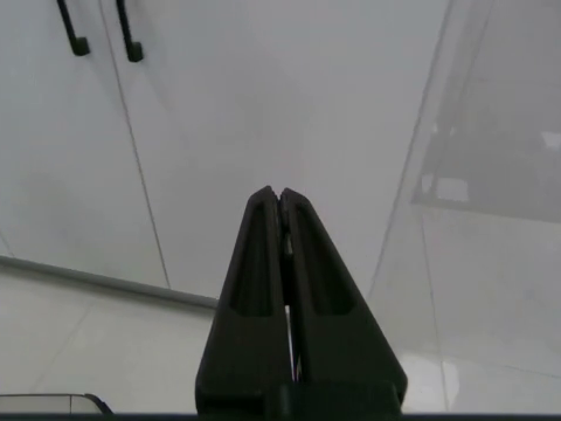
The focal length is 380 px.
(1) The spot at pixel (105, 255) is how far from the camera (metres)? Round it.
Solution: 0.76
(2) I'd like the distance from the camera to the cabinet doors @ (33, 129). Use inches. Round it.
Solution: 24
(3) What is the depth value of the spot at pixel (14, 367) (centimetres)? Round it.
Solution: 75
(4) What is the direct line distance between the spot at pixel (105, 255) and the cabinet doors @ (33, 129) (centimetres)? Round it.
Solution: 28
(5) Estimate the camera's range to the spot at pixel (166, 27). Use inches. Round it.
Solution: 18
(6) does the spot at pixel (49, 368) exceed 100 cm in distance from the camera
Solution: no
